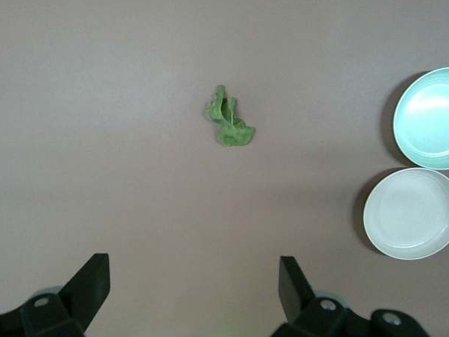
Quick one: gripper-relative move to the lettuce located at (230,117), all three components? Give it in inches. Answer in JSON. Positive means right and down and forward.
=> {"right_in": 1.7, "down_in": -4.4, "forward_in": 16.5}
